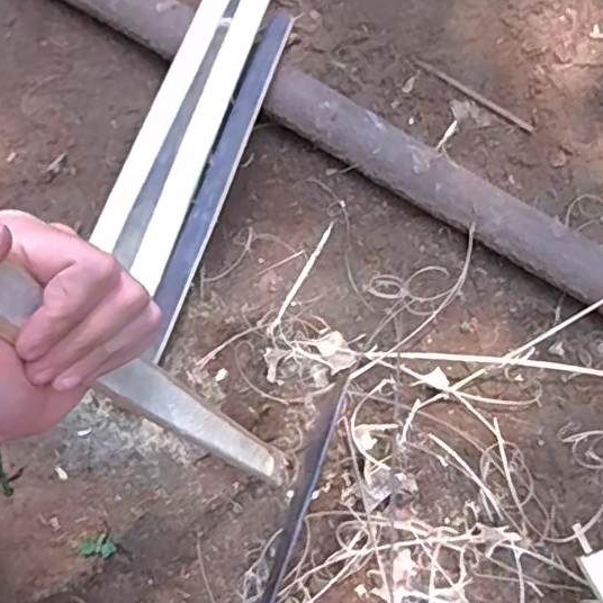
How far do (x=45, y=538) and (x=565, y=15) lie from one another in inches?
31.21

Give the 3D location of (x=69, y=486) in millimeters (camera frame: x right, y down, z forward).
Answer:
(-214, 171, 596)

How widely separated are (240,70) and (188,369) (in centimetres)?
30.5

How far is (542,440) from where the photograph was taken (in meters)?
0.63

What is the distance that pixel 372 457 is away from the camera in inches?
23.60

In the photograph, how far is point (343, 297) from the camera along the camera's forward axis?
2.187 ft

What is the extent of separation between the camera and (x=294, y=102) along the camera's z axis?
26.99 inches

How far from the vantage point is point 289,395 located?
2.056ft

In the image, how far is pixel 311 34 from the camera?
779 mm

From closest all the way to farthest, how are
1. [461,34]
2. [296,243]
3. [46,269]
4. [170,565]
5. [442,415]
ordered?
[46,269]
[170,565]
[442,415]
[296,243]
[461,34]

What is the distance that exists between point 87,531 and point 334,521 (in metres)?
0.23

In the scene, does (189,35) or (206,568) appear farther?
(189,35)

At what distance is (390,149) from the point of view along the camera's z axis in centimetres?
65.2

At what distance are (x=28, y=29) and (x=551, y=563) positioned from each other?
0.80m

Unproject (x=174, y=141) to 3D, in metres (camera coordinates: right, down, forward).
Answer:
(-0.125, -0.158, 0.658)

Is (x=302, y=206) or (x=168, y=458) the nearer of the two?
(x=168, y=458)

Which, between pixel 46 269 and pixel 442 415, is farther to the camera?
pixel 442 415

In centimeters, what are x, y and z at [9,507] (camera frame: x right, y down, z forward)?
(-26.5, 18.8, 58.8)

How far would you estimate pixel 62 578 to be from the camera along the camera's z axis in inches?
22.52

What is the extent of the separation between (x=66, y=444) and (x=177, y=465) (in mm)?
103

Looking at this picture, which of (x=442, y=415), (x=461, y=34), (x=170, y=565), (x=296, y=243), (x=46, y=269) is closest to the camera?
(x=46, y=269)

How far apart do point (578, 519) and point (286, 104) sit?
50.7 cm

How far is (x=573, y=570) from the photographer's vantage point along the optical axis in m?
0.59
